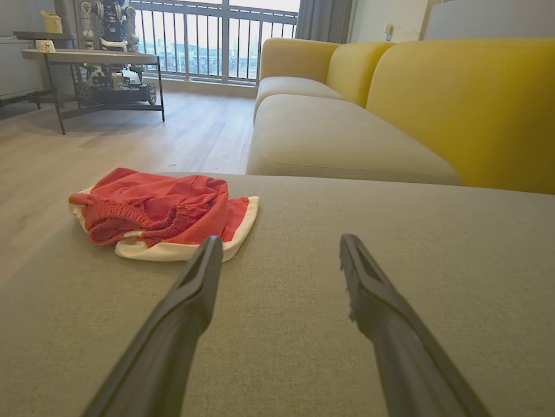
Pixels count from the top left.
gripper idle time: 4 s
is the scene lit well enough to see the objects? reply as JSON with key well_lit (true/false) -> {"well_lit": true}
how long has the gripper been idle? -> 4 s
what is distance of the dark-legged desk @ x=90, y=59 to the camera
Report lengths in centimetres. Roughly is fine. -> 184cm.
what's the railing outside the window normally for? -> It keeps people from falling off the balcony.
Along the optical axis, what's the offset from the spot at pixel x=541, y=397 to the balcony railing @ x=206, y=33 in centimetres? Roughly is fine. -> 350cm.
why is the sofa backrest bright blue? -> It isn't blue, it's yellow.
